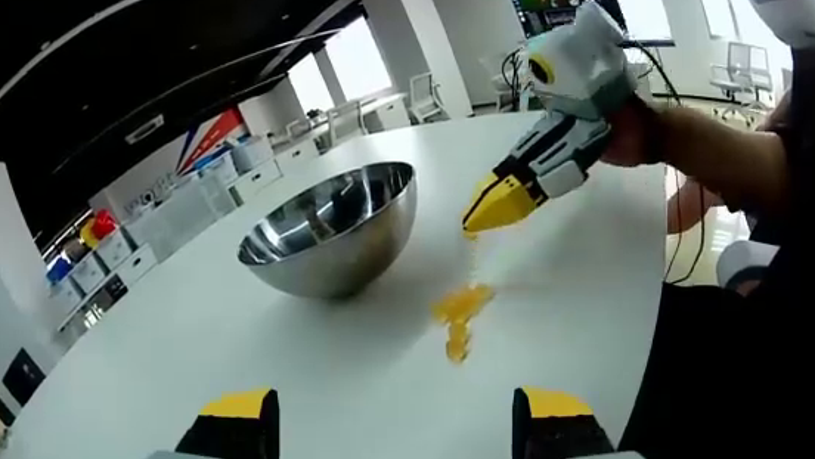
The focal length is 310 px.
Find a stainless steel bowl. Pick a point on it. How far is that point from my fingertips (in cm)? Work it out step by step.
Where the fingertips would meet: pixel (391, 364), depth ≈ 12.4 cm
Stainless steel bowl: pixel (322, 245), depth ≈ 23.4 cm
Ahead = object depth − fingertip depth = 23.4 − 12.4 = 11.0 cm
Right of the fingertips ≈ -5.4 cm
Down from the fingertips ≈ -4.9 cm
Distance = √(ahead² + right² + down²) = √(11.0² + (-5.4)² + (-4.9)²) = 13.2 cm
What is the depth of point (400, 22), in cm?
348.6
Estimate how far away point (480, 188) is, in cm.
25.5
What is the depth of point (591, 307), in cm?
19.5
